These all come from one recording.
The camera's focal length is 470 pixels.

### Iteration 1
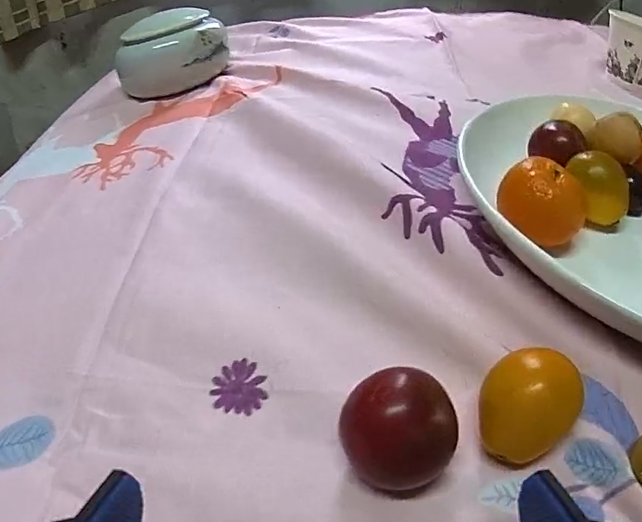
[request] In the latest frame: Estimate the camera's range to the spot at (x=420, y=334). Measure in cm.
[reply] 19.6 cm

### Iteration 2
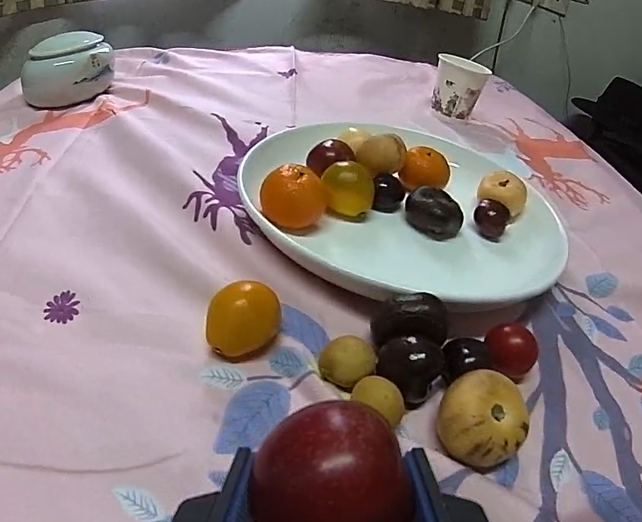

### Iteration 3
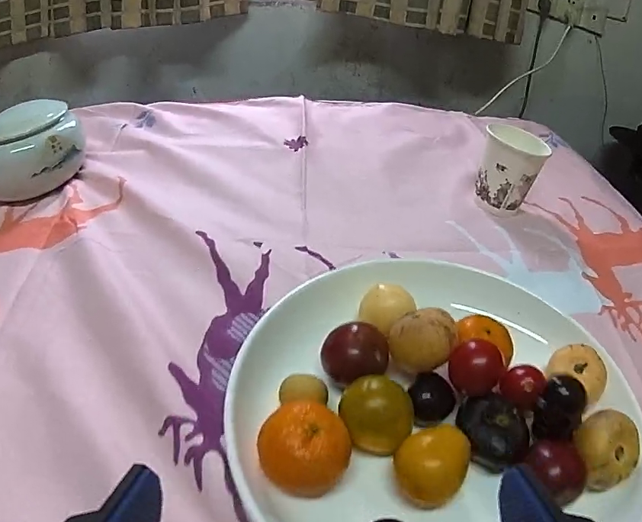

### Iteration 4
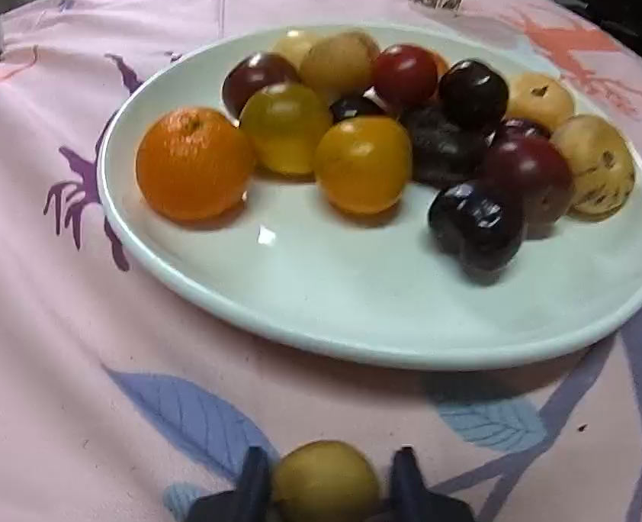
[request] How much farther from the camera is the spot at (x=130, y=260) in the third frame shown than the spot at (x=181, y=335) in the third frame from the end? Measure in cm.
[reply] 11.5 cm
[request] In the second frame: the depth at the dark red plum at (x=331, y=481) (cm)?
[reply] 8.9 cm

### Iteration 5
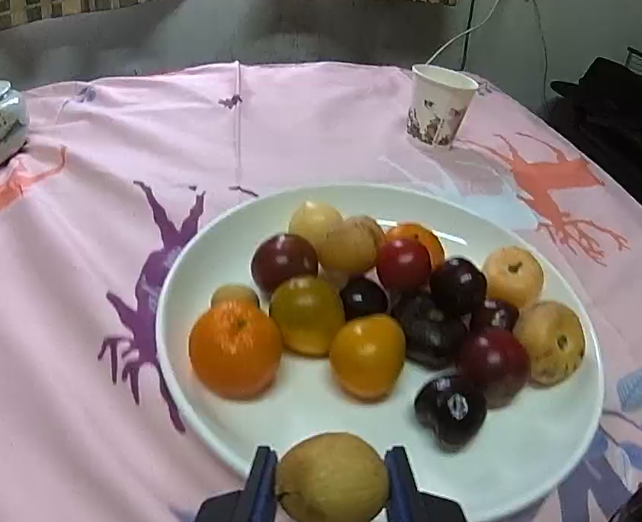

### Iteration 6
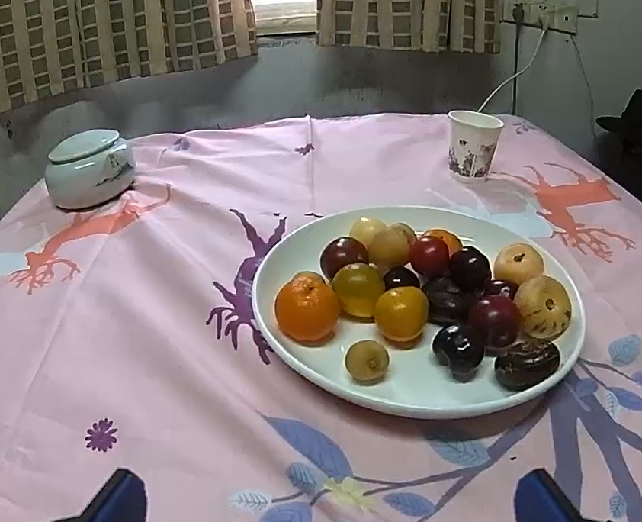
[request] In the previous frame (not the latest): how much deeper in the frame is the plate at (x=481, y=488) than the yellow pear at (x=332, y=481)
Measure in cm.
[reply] 9.6 cm
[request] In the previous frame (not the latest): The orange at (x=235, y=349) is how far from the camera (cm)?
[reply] 21.1 cm
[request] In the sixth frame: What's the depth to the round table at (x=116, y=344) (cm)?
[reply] 35.2 cm
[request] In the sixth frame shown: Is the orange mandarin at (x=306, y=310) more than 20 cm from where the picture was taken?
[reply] Yes
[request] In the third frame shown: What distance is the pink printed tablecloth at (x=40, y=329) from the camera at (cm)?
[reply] 29.7 cm
